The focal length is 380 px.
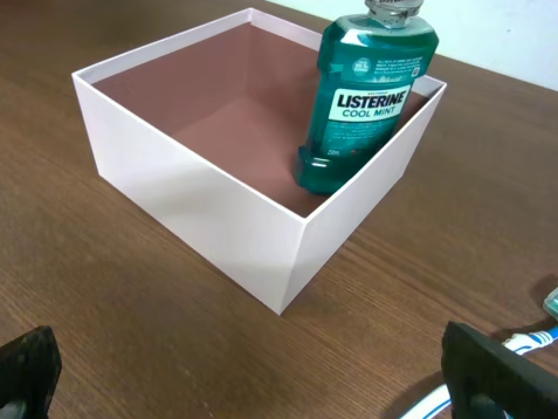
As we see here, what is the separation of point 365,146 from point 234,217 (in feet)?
0.434

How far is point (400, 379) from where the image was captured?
0.756ft

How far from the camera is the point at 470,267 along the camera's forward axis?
299 mm

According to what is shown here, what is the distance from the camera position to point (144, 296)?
241 mm

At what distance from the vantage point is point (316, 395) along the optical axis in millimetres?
217

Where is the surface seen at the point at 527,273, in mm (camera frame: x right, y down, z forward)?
(185, 48, 303)

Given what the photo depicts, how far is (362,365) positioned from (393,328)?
36 millimetres

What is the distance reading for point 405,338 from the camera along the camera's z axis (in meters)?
0.250

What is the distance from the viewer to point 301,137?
38.0 centimetres

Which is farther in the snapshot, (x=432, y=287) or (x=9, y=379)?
(x=432, y=287)

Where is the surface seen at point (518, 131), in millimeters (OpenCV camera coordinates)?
(264, -86, 445)

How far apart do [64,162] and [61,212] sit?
0.061 metres

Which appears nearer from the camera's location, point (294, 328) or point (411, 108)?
point (294, 328)

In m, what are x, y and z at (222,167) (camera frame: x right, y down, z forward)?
(-0.051, -0.037, 0.335)

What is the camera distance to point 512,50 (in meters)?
0.524

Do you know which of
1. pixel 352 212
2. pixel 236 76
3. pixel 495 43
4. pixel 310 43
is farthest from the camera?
pixel 495 43

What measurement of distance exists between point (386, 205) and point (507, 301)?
0.109 metres

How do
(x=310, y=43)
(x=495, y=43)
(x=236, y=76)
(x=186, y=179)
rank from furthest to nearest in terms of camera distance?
(x=495, y=43)
(x=236, y=76)
(x=310, y=43)
(x=186, y=179)

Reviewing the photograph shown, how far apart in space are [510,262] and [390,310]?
11.5 cm

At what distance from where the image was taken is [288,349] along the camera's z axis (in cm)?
23.2

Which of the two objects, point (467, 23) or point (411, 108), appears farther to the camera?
point (467, 23)

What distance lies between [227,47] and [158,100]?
8.5 centimetres

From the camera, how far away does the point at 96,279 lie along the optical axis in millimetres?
244
